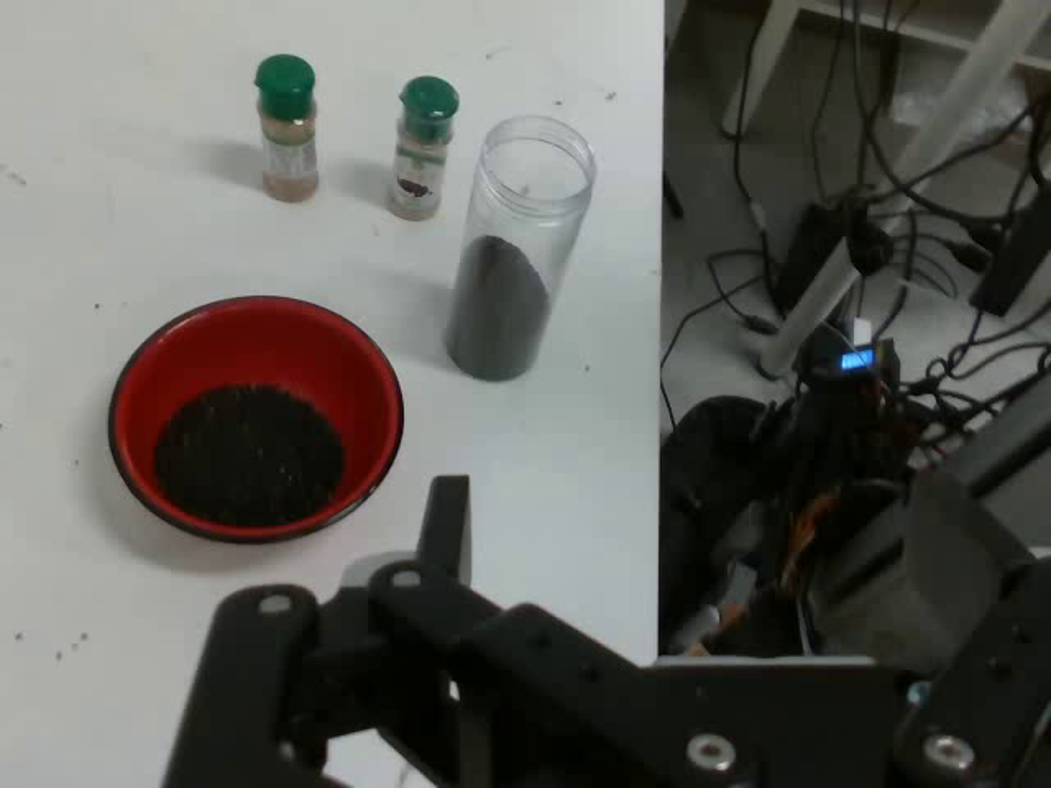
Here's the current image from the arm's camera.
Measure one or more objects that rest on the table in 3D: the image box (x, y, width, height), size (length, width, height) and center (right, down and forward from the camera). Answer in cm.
1. clear plastic jar: [445, 117, 151, 264], [6.1, 6.0, 18.0], [-0.9, -7.6, 59.3] cm
2. red bowl: [108, 296, 296, 246], [15.2, 14.5, 6.2], [-15.2, 2.1, 57.7] cm
3. green-capped spice jar: [255, 54, 64, 148], [3.6, 3.5, 10.1], [-15.8, -17.1, 66.3] cm
4. green-capped spice jar: [389, 76, 71, 144], [3.7, 3.5, 10.2], [-7.0, -16.0, 67.4] cm

